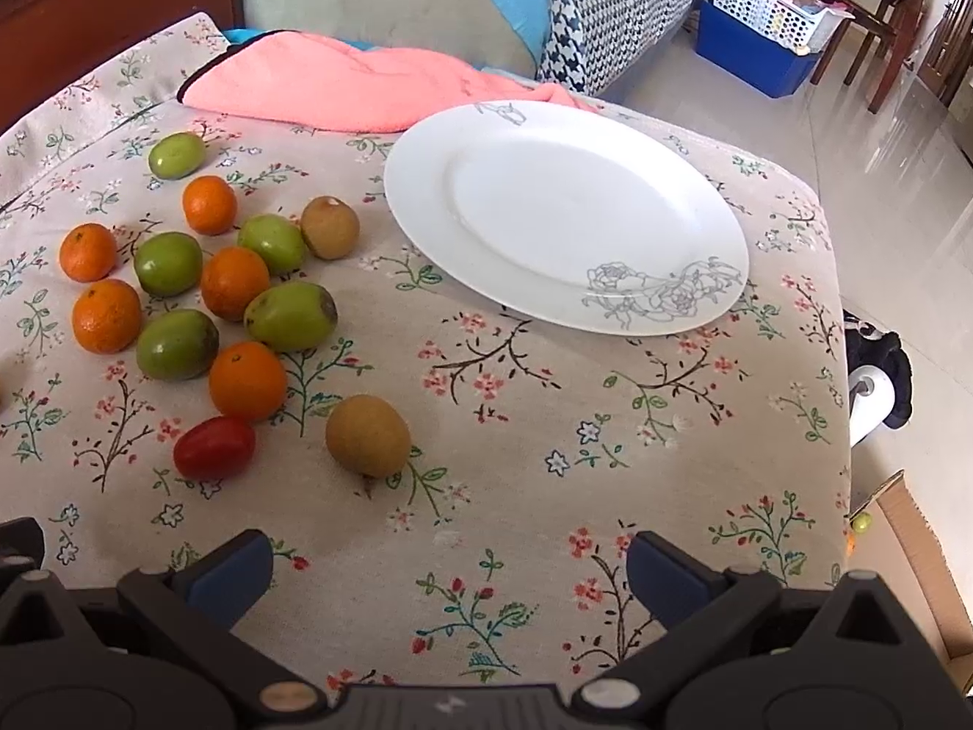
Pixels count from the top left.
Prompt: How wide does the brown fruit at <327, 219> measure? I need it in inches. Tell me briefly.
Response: 1.0 in wide.

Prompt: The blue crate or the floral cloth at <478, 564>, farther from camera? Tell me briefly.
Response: the blue crate

